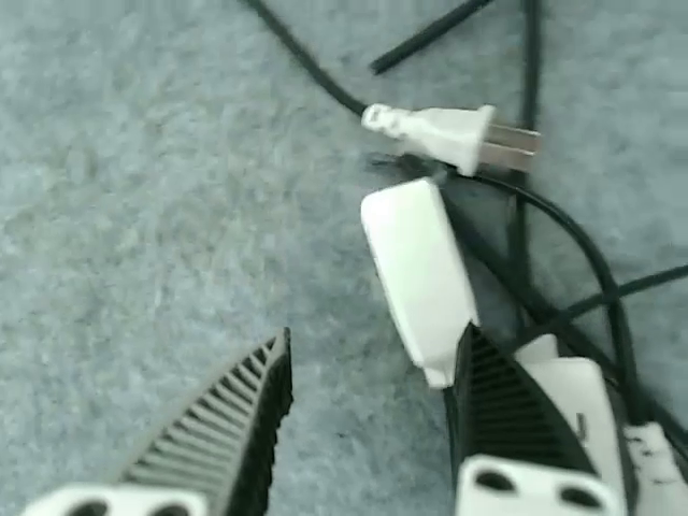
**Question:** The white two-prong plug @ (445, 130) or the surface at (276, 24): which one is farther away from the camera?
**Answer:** the surface at (276, 24)

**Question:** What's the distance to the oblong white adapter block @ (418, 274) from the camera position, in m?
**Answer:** 0.125 m

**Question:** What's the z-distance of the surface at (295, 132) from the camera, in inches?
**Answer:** 6.5 in

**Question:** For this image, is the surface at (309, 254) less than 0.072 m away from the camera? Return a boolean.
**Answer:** false

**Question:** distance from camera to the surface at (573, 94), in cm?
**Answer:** 15.7 cm

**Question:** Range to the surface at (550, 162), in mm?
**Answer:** 155 mm

